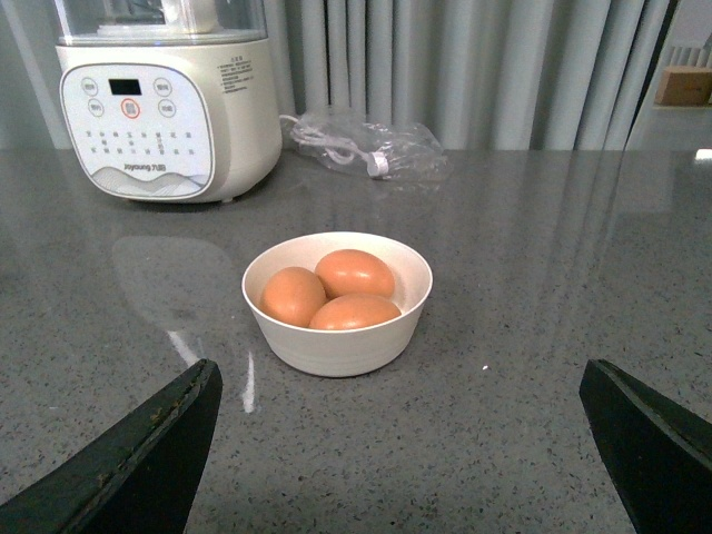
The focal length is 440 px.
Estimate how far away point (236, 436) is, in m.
0.230
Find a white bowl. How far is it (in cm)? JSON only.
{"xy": [325, 353], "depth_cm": 24.2}
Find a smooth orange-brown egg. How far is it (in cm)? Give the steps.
Pixel: (347, 272)
Opposite edges: (316, 273), (392, 273)
Size in the image = 392 - 316 = 76 px
Real size ~ 5.2 cm
Depth = focal length * real size / size in the image = 440 * 5.2 / 76 = 30.1 cm
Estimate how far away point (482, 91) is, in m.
0.684
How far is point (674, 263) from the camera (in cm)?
38.0
